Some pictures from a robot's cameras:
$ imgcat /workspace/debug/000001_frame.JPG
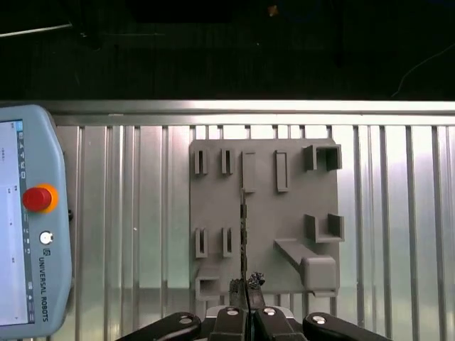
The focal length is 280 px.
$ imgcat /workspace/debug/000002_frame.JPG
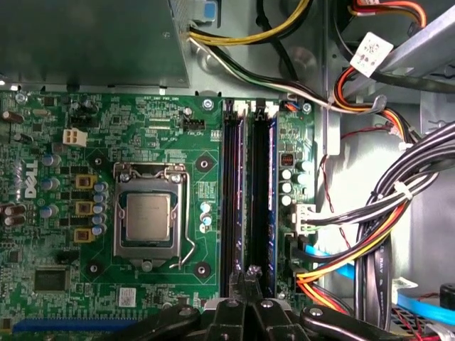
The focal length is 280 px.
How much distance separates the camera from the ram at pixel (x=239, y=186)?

Roughly 0.195 meters

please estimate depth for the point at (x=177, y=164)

Roughly 0.199 meters

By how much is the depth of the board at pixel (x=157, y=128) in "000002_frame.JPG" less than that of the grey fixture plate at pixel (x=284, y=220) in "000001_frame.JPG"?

0.192 meters

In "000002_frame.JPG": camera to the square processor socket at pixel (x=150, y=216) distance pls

Roughly 0.193 meters

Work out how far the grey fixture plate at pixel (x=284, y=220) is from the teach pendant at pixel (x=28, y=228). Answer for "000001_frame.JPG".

Roughly 0.336 meters

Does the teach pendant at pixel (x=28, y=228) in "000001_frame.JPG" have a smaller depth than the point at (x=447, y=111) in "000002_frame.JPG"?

Nope

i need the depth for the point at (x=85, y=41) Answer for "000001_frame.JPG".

Roughly 1.192 meters

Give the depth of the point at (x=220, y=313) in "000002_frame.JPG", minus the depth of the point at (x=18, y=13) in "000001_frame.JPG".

-1.095 meters

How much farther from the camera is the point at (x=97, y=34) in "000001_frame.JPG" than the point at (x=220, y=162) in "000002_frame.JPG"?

0.996 meters

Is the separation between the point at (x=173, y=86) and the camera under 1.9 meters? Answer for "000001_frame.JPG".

Yep

